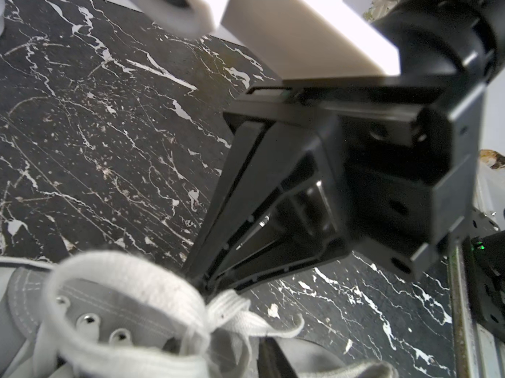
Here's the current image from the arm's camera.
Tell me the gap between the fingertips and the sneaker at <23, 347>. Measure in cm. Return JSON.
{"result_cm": 8.0}
